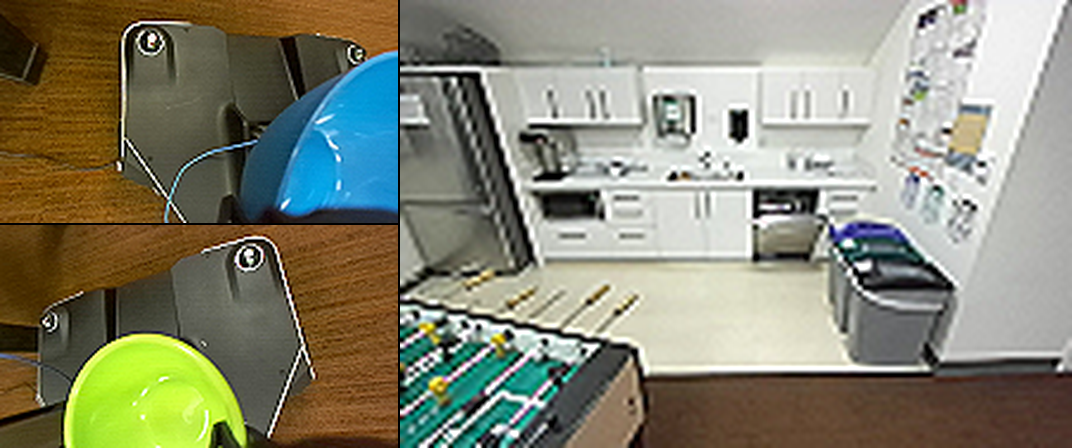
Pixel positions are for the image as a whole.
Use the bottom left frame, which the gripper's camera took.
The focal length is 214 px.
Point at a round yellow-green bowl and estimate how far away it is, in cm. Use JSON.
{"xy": [155, 396], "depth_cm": 16.7}
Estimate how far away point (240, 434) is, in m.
0.111
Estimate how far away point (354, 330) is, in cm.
57.3
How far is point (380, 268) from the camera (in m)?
0.545
